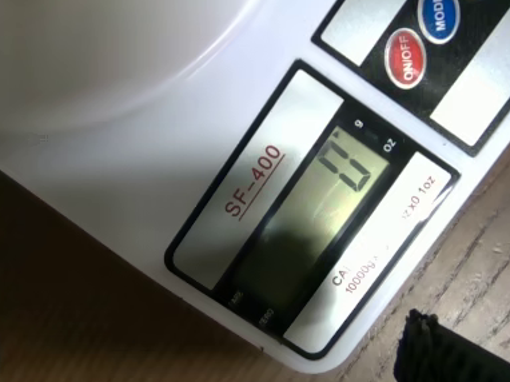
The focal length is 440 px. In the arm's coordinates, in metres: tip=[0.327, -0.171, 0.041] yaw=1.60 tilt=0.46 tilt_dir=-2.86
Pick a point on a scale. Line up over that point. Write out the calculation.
Scale: pixel (257, 106)
Spot straight below the gripper: (208, 309)
Offset right in the picture ≈ 0.014 m
Offset up in the picture ≈ 0.058 m
Picture right, in the arm's axes = (cos(yaw), sin(yaw)) = (cos(1.60), sin(1.60)) = (-0.029, 1.000)
Picture up, in the arm's axes = (-sin(yaw), cos(yaw)) = (-1.000, -0.029)
Move = offset right × picture right + offset up × picture up = 0.014 × (-0.029, 1.000) + 0.058 × (-1.000, -0.029) = (-0.058, 0.012) m
Goal = tip + move = (0.327, -0.171) + (-0.058, 0.012) = (0.269, -0.159) m
Distance to move = √((-0.058)² + 0.012²) = 0.059 m
Lined up before the move (within 0.02 m)? 0.059 ≥ 0.02, so no
